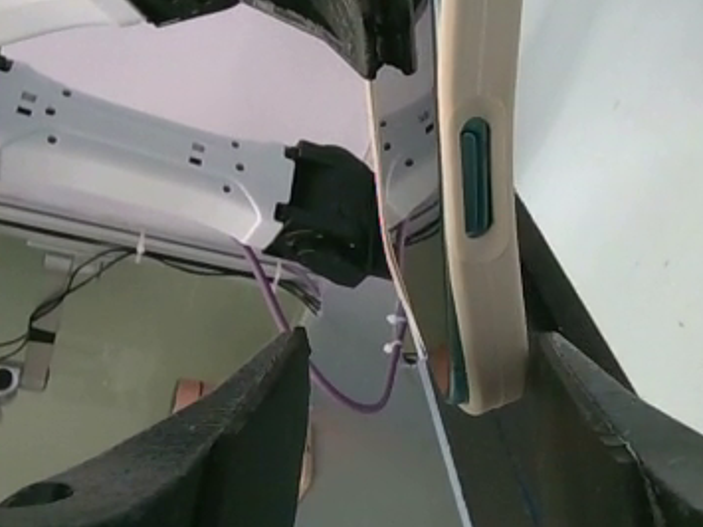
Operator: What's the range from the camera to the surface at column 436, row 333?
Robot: 144 millimetres
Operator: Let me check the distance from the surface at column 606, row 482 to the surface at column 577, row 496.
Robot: 16 millimetres
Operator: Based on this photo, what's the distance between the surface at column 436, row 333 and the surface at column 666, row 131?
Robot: 305 millimetres
